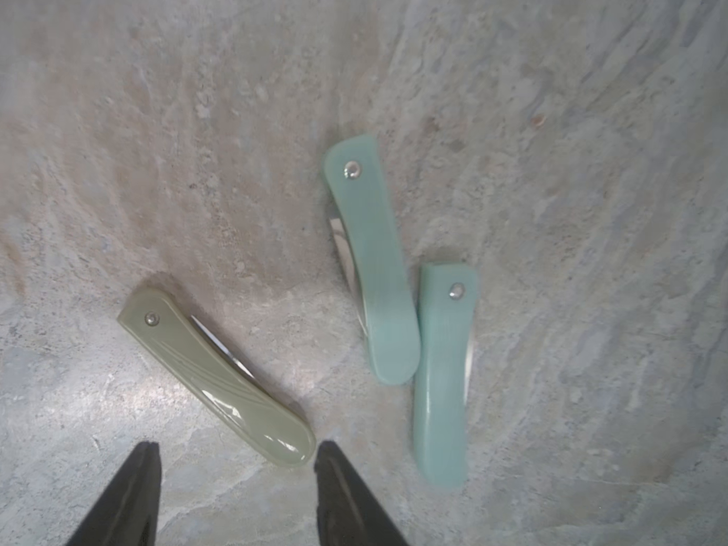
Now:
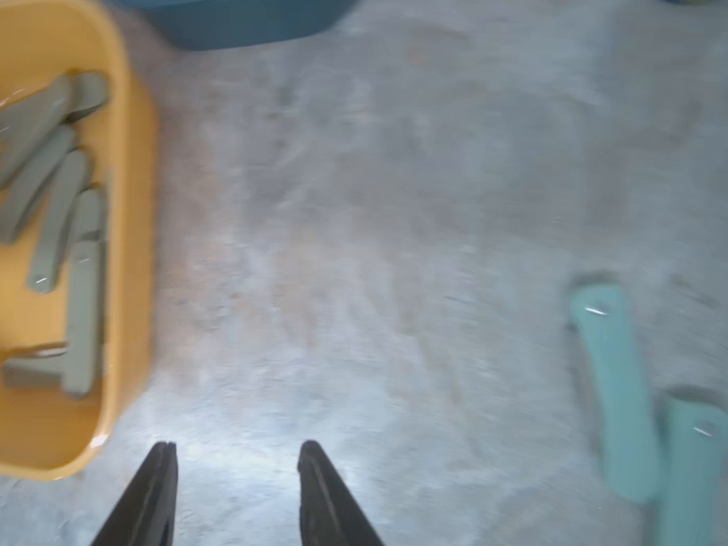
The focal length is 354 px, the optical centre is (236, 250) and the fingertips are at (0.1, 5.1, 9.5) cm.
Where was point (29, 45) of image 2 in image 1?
out of view
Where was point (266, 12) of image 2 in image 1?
out of view
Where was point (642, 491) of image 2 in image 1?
[406, 372]
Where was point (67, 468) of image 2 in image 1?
out of view
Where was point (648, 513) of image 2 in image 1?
[411, 389]
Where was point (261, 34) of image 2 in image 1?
out of view
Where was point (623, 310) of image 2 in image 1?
[378, 168]
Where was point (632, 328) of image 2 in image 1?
[389, 192]
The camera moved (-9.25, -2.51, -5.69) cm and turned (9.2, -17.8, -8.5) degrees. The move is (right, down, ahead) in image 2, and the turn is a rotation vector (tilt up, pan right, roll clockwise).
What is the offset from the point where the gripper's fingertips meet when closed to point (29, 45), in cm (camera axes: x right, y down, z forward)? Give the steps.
Match in image 1: out of view, so can't triangulate
Estimated depth ≈ 23.7 cm
Right of the camera ≈ -13.8 cm
Down from the camera ≈ -12.8 cm
Offset = (right, down, depth) − fingertips = (-13.8, -12.8, 23.7) − (0.1, 5.1, 9.5) = (-13.9, -17.9, 14.2) cm
Between the fingers? no
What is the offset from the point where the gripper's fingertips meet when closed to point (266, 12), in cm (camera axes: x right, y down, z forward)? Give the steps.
Match in image 1: out of view, so can't triangulate
Estimated depth ≈ 18.8 cm
Right of the camera ≈ 1.6 cm
Down from the camera ≈ -11.8 cm
Offset = (right, down, depth) − fingertips = (1.6, -11.8, 18.8) − (0.1, 5.1, 9.5) = (1.5, -16.9, 9.3) cm
Between the fingers? no
